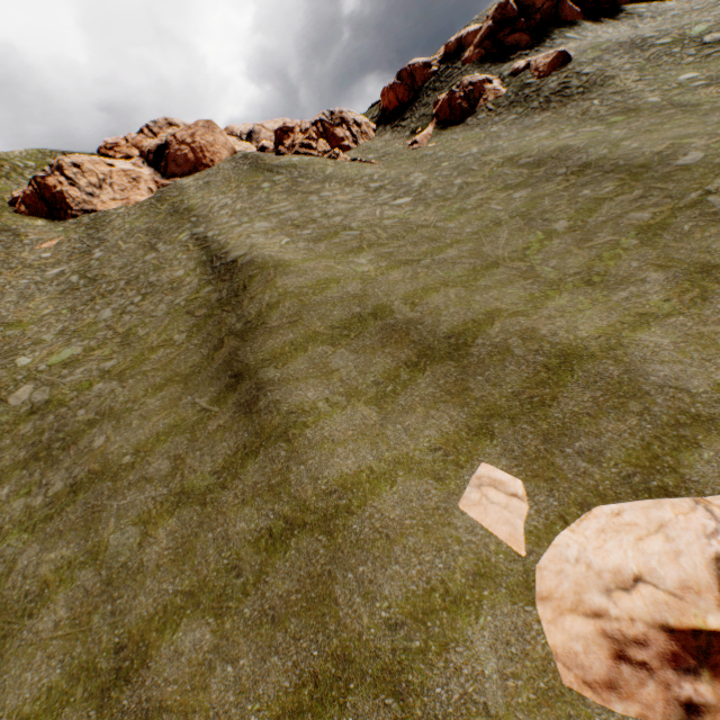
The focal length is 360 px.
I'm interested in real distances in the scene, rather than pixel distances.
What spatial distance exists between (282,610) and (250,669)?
113 cm

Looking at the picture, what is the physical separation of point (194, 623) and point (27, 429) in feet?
46.1

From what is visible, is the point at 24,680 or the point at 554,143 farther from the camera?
the point at 554,143

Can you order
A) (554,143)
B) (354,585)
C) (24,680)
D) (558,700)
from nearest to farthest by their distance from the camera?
(558,700) < (354,585) < (24,680) < (554,143)

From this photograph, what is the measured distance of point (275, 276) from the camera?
17.6m

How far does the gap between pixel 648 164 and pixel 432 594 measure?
21.3 metres

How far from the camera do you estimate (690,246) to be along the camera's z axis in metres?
12.8

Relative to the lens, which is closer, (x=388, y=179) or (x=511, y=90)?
(x=388, y=179)

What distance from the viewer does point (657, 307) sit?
37.3 feet

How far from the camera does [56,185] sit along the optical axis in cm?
3881

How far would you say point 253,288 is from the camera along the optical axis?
1783 centimetres

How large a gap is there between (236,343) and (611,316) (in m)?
13.9

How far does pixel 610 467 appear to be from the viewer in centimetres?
838

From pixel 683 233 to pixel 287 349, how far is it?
50.9ft

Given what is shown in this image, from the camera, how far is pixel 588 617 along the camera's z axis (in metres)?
6.44

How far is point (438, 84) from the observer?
41.9 metres

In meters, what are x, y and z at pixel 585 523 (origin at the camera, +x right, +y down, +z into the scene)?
(4.84, 3.51, 7.72)

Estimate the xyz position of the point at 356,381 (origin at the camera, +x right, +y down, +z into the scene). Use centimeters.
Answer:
(-14, 76, 1254)

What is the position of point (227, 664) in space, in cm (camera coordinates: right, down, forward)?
(-274, 632, 747)

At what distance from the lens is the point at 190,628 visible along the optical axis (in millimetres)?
8219

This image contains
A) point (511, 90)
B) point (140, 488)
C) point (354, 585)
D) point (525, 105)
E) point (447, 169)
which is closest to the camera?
point (354, 585)

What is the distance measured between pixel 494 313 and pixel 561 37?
3973 cm

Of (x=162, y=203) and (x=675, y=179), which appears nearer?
(x=675, y=179)
